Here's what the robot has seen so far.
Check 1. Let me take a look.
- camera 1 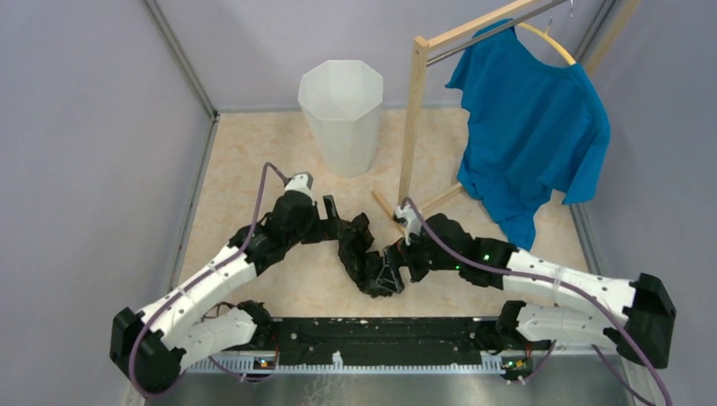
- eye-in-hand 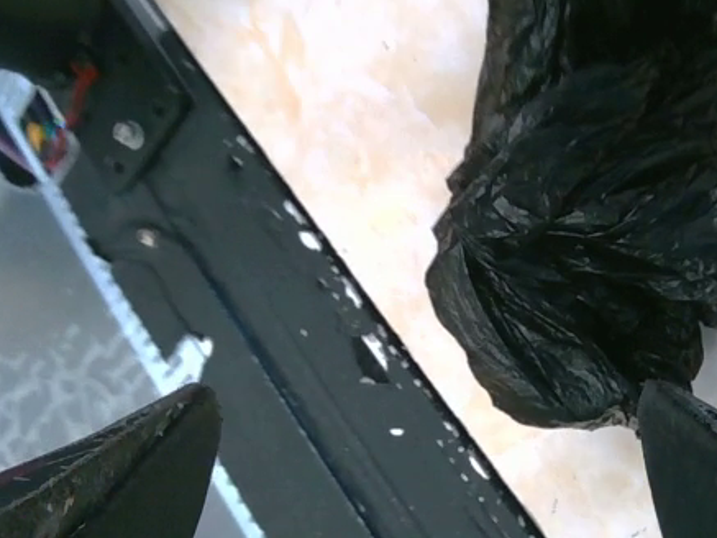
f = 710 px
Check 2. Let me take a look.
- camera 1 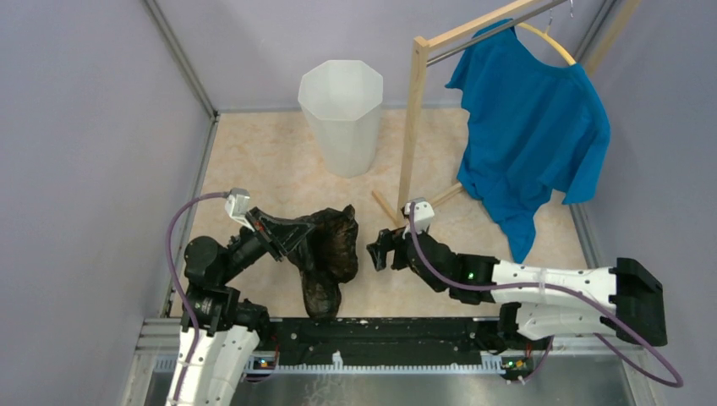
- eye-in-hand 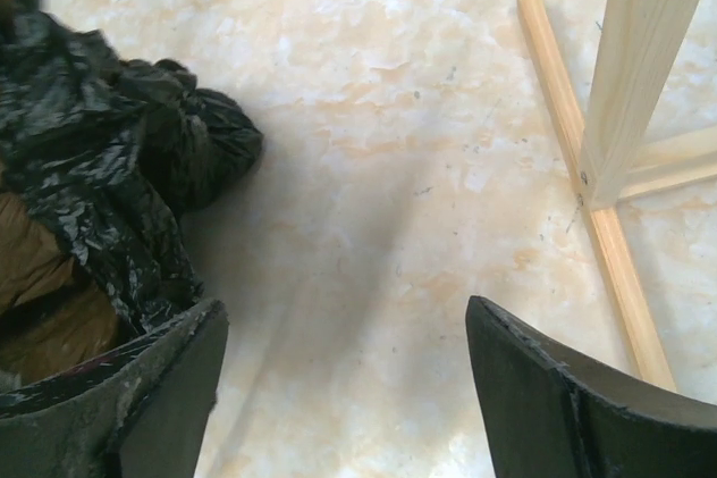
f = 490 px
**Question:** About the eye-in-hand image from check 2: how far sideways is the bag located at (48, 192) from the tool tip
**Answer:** Probably 9.7 centimetres to the left.

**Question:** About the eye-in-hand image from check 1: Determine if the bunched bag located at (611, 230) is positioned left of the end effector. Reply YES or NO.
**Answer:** NO.

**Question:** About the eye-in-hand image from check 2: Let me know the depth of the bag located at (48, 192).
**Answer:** I'd say 15.8 centimetres.

